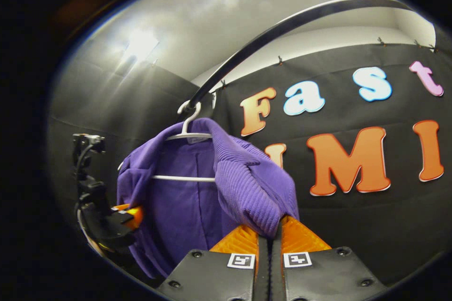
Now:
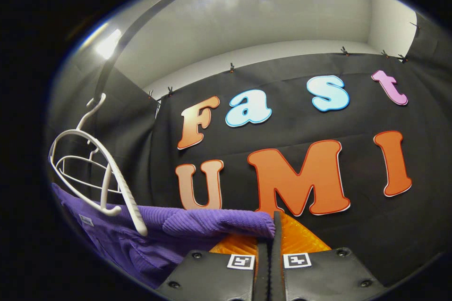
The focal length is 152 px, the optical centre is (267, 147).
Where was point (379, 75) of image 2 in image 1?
[417, 66]
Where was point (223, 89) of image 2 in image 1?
[276, 81]
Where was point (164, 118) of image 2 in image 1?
[223, 108]
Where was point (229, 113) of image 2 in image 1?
[287, 103]
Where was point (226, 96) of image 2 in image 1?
[280, 87]
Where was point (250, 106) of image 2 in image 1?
[304, 97]
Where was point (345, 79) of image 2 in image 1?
[387, 70]
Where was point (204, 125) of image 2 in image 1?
[264, 114]
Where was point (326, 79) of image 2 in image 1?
[370, 71]
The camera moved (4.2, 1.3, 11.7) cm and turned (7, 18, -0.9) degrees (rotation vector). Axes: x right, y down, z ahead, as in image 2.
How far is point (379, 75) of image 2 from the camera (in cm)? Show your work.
In image 1: (417, 66)
Lens distortion: too large to triangulate
Depth by eye ≈ 56.3 cm
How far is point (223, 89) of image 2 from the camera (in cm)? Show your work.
In image 1: (276, 81)
Lens distortion: too large to triangulate
Depth by eye ≈ 82.4 cm
